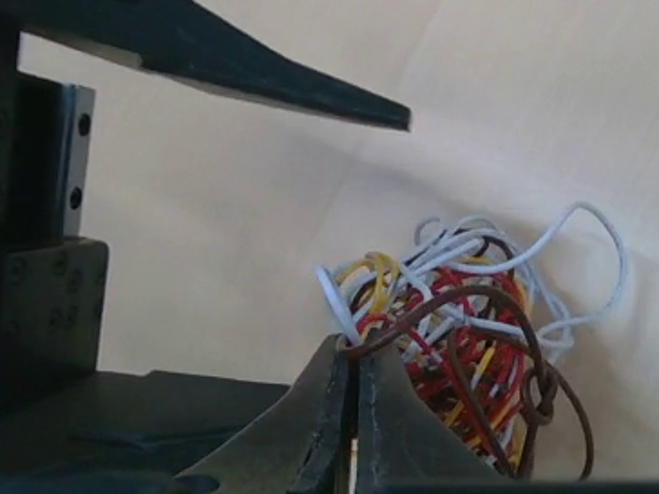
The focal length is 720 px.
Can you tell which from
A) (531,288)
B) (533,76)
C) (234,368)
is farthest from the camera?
(234,368)

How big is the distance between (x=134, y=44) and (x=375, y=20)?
171mm

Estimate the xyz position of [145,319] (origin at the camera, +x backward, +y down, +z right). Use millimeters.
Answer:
(-329, 33, -82)

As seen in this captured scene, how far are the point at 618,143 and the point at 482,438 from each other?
10.3cm

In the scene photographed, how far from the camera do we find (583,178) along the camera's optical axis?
8.88 inches

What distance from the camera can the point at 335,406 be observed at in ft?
0.333

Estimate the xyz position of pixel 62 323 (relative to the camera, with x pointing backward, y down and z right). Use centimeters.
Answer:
(-18.7, 1.9, -6.8)

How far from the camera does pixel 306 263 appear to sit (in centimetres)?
28.3

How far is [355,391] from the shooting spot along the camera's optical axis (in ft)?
0.366

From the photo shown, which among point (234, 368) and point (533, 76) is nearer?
point (533, 76)

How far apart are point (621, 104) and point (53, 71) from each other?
0.328 m

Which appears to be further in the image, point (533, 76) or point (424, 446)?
point (533, 76)

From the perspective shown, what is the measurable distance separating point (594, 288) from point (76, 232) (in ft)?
0.497

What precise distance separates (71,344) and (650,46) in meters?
0.195

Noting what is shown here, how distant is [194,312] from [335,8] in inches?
5.64

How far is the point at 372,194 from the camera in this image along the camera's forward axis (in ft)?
0.894

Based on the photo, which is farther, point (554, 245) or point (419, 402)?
point (554, 245)

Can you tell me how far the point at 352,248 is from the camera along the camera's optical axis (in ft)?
0.890

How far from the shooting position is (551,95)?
0.785ft

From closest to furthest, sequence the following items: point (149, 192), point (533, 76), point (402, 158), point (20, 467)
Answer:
point (20, 467)
point (533, 76)
point (402, 158)
point (149, 192)

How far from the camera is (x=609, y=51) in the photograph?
231mm

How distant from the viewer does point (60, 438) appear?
0.504ft

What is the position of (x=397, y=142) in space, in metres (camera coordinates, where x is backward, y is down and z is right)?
(-0.272, -0.040, 0.026)
